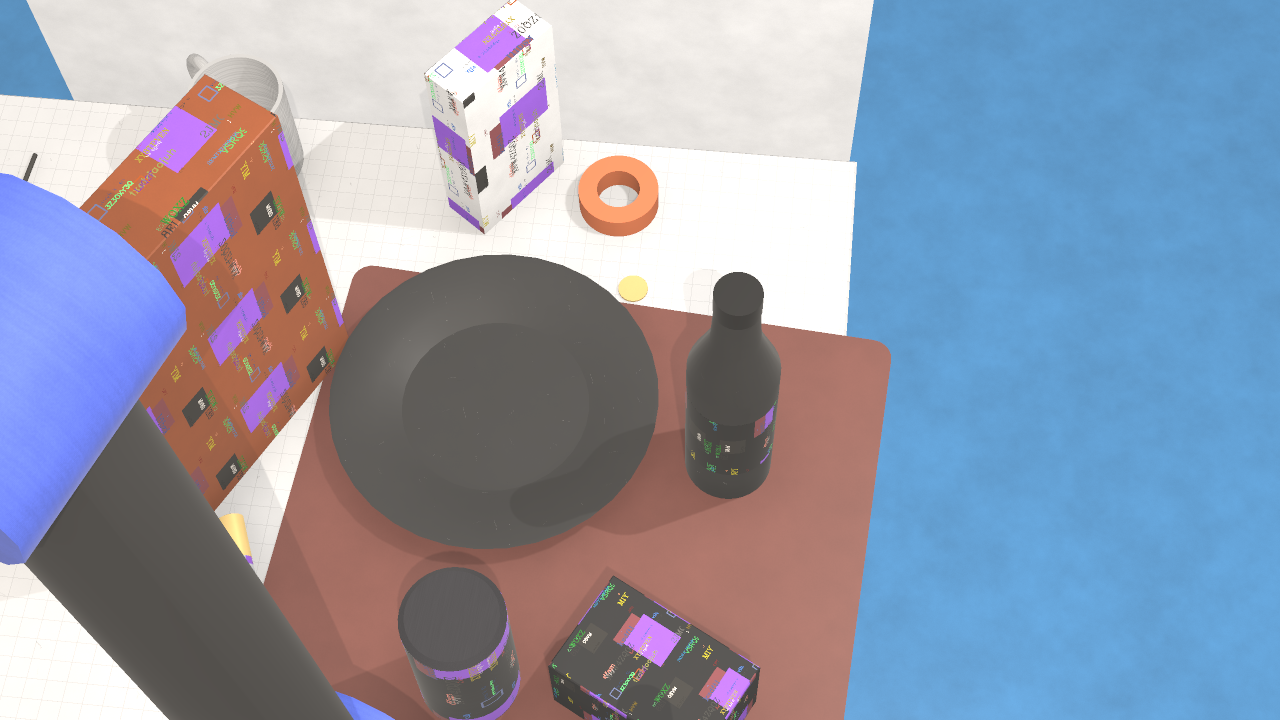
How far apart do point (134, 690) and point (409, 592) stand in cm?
23.1

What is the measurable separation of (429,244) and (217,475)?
0.798 ft

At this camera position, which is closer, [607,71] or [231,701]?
[231,701]

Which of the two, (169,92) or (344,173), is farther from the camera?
(169,92)

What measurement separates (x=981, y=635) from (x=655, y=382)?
0.850 m

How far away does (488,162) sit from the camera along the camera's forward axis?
4.343ft

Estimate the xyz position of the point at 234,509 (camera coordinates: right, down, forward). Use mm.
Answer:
(-280, 103, 1289)

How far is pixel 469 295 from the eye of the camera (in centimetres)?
135.3

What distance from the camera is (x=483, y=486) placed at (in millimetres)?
1289

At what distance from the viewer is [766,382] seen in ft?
3.807

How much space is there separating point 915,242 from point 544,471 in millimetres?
1069

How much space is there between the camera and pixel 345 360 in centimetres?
132.2

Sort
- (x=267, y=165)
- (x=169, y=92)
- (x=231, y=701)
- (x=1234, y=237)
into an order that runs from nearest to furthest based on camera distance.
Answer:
(x=231, y=701) → (x=267, y=165) → (x=169, y=92) → (x=1234, y=237)

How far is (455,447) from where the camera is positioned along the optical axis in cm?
130.4

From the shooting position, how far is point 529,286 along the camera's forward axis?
4.440ft

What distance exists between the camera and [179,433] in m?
1.186

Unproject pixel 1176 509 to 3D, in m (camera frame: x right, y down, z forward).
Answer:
(0.601, 0.168, 2.091)
